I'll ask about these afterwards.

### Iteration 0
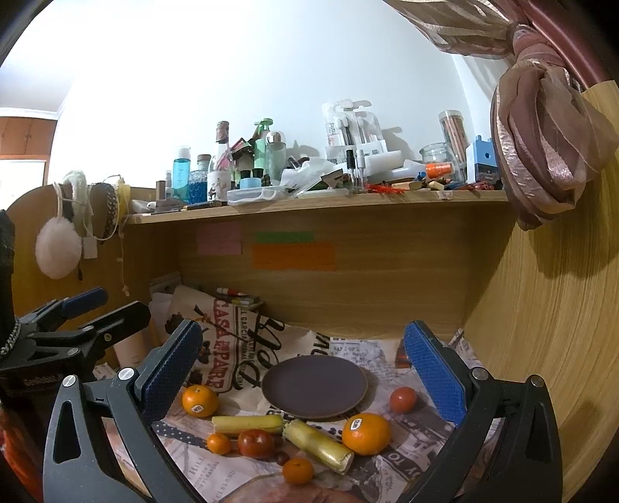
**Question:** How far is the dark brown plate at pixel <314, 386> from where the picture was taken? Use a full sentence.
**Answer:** Measured from the camera, the dark brown plate at pixel <314, 386> is 405 millimetres away.

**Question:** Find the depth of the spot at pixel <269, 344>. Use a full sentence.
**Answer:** The spot at pixel <269, 344> appears at a camera distance of 513 millimetres.


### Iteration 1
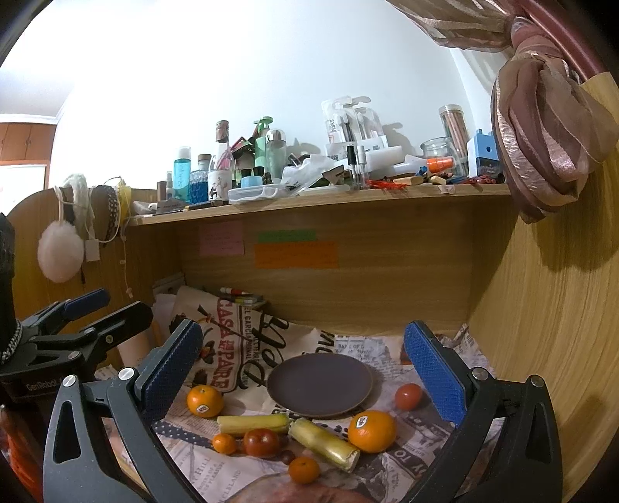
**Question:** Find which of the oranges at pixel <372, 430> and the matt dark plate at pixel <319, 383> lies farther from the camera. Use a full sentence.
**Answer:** For the oranges at pixel <372, 430> versus the matt dark plate at pixel <319, 383>, the deeper object is the matt dark plate.


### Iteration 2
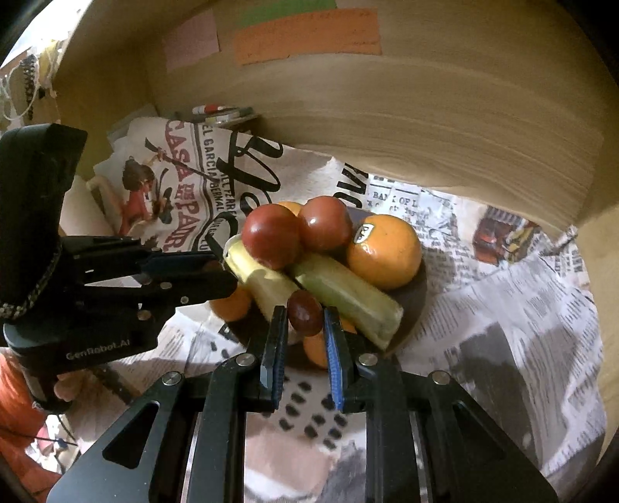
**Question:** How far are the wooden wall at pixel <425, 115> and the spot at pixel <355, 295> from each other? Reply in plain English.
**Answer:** Straight-line distance, the wooden wall at pixel <425, 115> to the spot at pixel <355, 295>: 226 millimetres.

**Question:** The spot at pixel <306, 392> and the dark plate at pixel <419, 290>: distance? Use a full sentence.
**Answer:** The spot at pixel <306, 392> and the dark plate at pixel <419, 290> sit about 125 millimetres from each other.

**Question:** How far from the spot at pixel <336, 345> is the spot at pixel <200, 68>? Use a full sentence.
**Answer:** From the spot at pixel <200, 68> to the spot at pixel <336, 345> it is 442 millimetres.

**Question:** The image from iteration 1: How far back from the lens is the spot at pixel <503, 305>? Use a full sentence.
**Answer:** In camera coordinates, the spot at pixel <503, 305> has a depth of 287 millimetres.

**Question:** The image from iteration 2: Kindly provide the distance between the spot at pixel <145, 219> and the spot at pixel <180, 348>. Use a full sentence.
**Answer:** In the real scene, the spot at pixel <145, 219> and the spot at pixel <180, 348> are separated by 241 millimetres, point to point.

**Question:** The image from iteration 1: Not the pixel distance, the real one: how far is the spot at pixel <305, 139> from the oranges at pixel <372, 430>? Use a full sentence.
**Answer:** The actual distance between the spot at pixel <305, 139> and the oranges at pixel <372, 430> is close to 583 millimetres.

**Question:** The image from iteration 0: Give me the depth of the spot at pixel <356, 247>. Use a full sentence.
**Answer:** From where the picture was taken, the spot at pixel <356, 247> is about 518 millimetres away.

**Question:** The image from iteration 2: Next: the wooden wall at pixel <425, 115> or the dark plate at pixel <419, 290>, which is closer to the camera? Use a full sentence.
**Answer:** Comparing the wooden wall at pixel <425, 115> with the dark plate at pixel <419, 290>, the nearer to the camera is the dark plate.

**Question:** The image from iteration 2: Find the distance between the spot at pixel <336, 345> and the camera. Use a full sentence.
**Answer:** The spot at pixel <336, 345> lies at roughly 87 millimetres from the camera.

